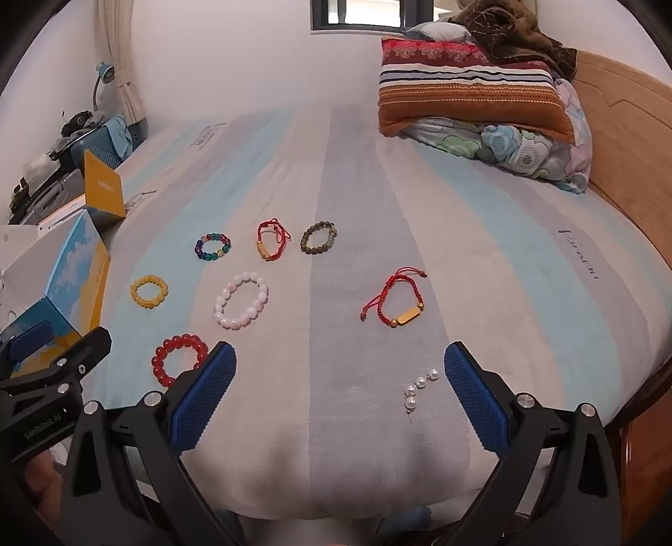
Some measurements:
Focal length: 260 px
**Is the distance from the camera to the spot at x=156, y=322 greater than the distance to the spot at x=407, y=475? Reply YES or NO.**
YES

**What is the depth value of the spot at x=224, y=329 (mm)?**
Looks like 262 mm.

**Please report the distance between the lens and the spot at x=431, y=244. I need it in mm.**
About 364 mm from the camera.

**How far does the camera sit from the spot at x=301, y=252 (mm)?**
Approximately 349 mm.

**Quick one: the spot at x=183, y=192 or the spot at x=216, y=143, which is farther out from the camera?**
My answer is the spot at x=216, y=143.

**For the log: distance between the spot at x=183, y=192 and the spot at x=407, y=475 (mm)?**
roughly 680 mm

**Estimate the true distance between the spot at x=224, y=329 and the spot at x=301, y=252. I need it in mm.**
I get 147 mm.

